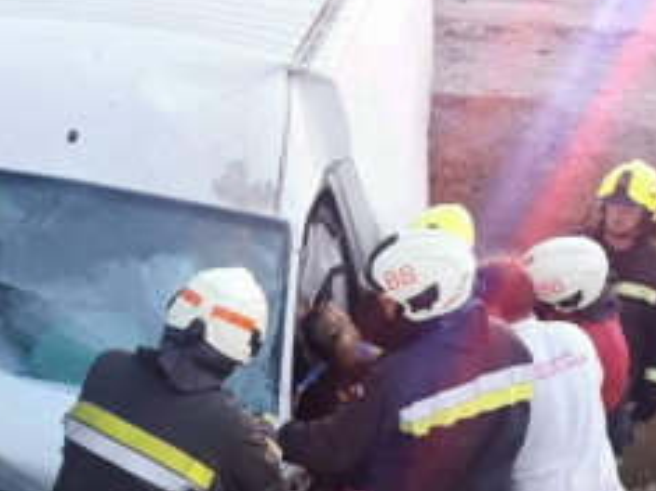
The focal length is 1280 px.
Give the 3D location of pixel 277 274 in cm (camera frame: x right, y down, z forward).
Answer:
(-17, 10, 427)

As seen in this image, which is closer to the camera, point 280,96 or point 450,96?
point 280,96

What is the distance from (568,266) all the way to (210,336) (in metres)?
1.74

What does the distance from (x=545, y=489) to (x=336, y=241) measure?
1170 millimetres

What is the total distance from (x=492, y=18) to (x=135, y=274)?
663 centimetres

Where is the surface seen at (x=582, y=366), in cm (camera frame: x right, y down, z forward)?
(80, 39, 427)

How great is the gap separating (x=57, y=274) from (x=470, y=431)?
4.81ft

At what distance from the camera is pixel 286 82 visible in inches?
183

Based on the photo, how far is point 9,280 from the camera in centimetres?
429

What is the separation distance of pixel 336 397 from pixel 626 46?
19.8 feet

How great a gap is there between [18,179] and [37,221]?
0.62 feet

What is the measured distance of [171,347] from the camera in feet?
11.1

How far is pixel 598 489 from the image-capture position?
439 cm

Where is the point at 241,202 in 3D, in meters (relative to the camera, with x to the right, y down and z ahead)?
(-0.30, -0.15, 4.38)

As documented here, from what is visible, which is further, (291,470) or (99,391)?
(291,470)

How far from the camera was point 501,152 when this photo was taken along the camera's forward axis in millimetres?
8341

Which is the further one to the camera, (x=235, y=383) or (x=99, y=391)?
(x=235, y=383)

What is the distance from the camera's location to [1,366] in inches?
163

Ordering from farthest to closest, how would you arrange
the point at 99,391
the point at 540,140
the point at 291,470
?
the point at 540,140
the point at 291,470
the point at 99,391

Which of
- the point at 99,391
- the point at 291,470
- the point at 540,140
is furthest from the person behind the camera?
the point at 540,140

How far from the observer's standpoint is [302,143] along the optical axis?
4.57 metres

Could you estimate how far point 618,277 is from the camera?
213 inches

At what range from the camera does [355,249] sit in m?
4.95
